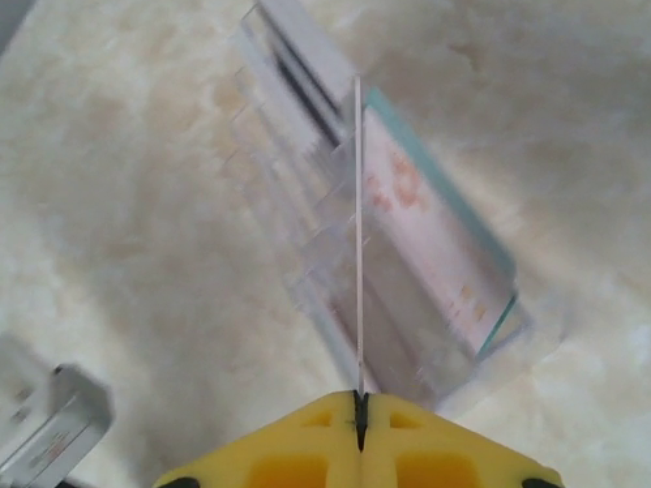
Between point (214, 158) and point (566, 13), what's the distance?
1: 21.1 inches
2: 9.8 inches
2: 9.8 inches
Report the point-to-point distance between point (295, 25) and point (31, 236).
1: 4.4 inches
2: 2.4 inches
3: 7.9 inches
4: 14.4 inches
4: 14.4 inches
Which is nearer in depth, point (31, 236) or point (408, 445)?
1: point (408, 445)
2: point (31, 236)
1: point (408, 445)
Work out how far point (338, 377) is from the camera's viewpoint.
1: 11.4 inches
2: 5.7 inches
1: 11.4 inches
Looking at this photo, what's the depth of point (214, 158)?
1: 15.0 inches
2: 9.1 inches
1: 15.0 inches
